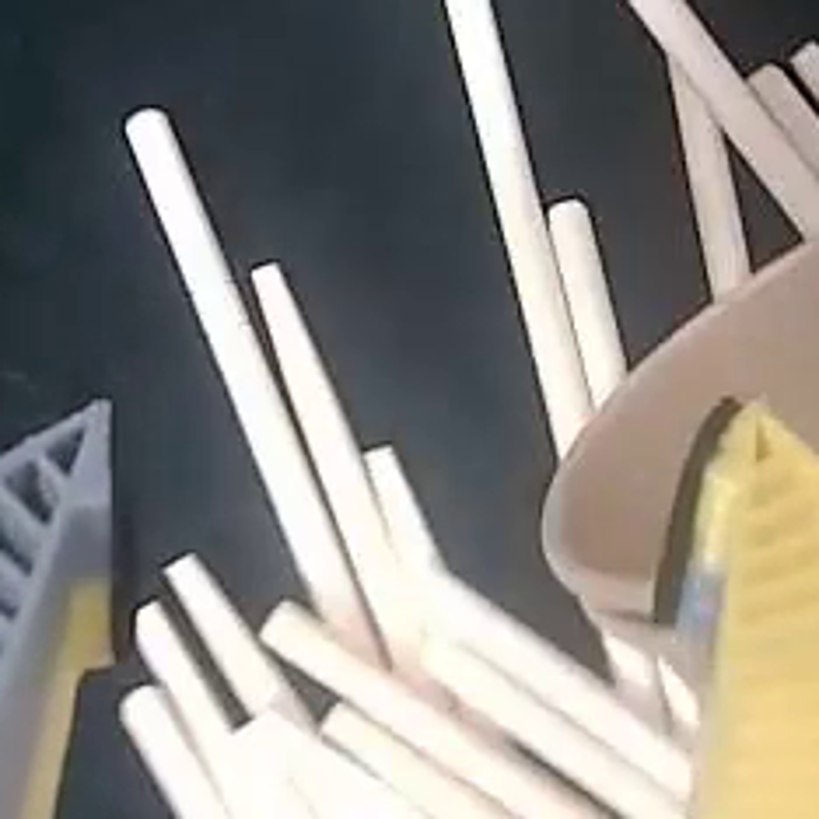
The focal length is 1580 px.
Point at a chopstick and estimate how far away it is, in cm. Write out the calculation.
Pixel: (253, 372)
Edges: (142, 110), (334, 598)
Size in pixels = sqrt((334 - 142)^2 + (598 - 110)^2) = 524 px
True size ≈ 7.0 cm
Distance from the camera = focal length * true size / size in pixels = 1580 * 7.0 / 524 = 21.1 cm
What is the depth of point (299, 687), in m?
0.207
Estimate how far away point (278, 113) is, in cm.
21.2
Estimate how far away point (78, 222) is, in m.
0.213
